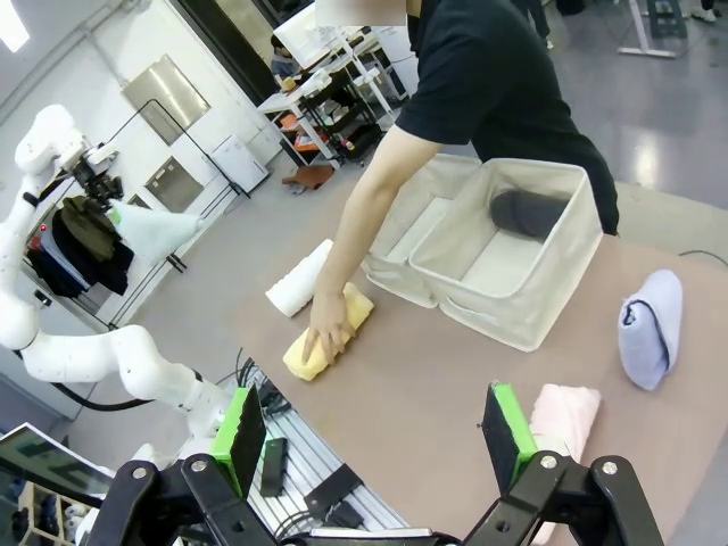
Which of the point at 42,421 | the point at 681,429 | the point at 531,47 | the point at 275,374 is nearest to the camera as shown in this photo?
the point at 681,429

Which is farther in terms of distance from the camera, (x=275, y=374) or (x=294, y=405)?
(x=275, y=374)

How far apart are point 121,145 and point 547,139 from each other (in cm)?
394.0

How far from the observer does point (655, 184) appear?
1.636 metres

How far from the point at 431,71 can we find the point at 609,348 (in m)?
0.498

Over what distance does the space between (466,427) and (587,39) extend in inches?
140.76

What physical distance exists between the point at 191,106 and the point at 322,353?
3.834 meters

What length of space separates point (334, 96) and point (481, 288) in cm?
296.5

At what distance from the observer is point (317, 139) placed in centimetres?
318.7

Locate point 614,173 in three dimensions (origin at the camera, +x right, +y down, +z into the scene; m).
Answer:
(1.293, -0.568, 1.821)

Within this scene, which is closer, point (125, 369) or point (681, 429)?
point (681, 429)

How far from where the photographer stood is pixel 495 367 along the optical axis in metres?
0.637

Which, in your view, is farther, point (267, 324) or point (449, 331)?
point (267, 324)

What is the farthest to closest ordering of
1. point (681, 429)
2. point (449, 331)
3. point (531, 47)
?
1. point (449, 331)
2. point (531, 47)
3. point (681, 429)

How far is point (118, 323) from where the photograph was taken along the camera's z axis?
3.843 m

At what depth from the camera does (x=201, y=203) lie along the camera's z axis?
4.071m

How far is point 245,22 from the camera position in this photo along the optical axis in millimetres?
3577

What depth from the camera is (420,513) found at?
550 millimetres

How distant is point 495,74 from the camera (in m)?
0.566

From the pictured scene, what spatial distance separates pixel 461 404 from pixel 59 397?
15.028 feet

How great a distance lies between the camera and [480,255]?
795mm

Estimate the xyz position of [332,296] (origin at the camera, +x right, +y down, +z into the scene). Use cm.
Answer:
(-5.8, 2.4, 75.9)

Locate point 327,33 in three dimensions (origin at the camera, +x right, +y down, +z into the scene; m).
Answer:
(-0.285, -1.902, 2.756)
